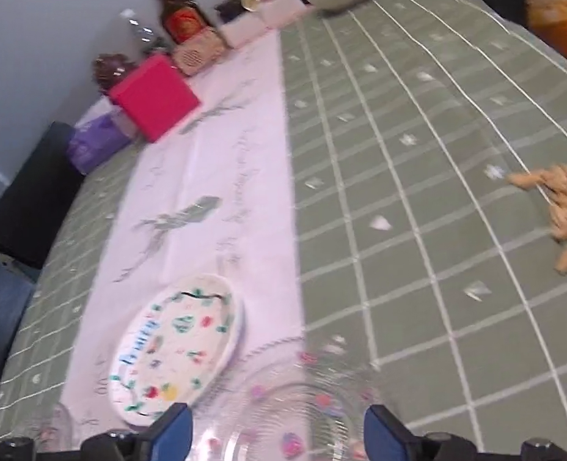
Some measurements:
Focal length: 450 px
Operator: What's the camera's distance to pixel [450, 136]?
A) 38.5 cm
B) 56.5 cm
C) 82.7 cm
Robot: A
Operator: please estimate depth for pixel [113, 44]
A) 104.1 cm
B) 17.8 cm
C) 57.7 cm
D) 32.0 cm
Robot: A
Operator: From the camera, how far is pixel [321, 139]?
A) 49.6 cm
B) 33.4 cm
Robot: A
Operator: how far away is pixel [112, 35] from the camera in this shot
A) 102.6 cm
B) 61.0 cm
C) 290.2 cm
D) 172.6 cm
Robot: A
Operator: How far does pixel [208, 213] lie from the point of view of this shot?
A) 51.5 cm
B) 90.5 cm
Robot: A
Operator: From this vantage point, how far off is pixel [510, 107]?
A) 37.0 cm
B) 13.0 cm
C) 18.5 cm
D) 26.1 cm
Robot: A
